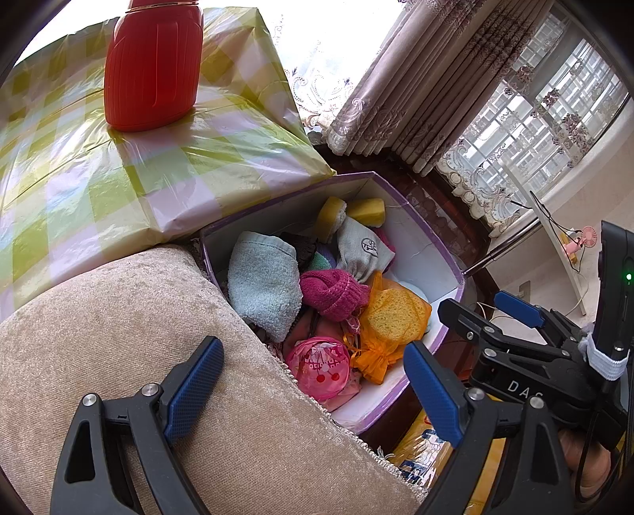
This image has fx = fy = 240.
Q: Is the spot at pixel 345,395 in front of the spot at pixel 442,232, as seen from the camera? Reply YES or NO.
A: YES
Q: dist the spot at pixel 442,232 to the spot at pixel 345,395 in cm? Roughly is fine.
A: Approximately 169 centimetres
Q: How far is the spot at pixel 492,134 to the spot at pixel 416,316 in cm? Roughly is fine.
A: Approximately 175 centimetres
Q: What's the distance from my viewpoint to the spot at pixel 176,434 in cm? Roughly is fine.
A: Approximately 6 centimetres
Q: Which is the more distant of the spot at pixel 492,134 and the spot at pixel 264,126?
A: The spot at pixel 492,134
